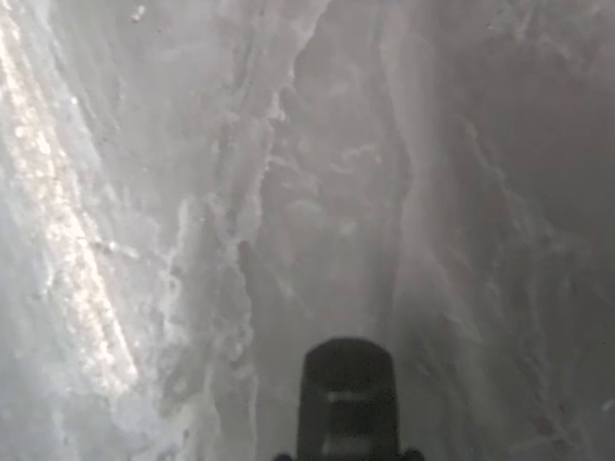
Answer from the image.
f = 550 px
Prompt: Can you tell how far the spot at x=123, y=421 is from the camera (cm)? Tell me briefly.
Response: Somewhere near 12.8 cm.

Prompt: distance between the spot at x=230, y=389 and the spot at x=249, y=350 (cm)? Answer in a sentence.
Response: The distance is about 1.0 cm.

Prompt: What's the distance from my viewpoint to the spot at x=230, y=389 (cm)? Tell me briefly.
Response: Depth: 13.0 cm.

Prompt: how far away is the spot at x=283, y=283 from the camera in this shot
[cm] Tell me briefly.
Response: Estimated at 12.6 cm.

Prompt: Depth to the spot at x=249, y=350, please. [cm] Answer in a sentence.
Response: I'd say 12.8 cm.

Prompt: Based on this photo, what's the distance between the spot at x=292, y=387 and the spot at x=123, y=421 (cm)? Answer in a sentence.
Response: It comes to 3.8 cm.

Prompt: Quick one: depth of the spot at x=457, y=248 (cm)? Answer in a sentence.
Response: It's roughly 12.9 cm from the lens.

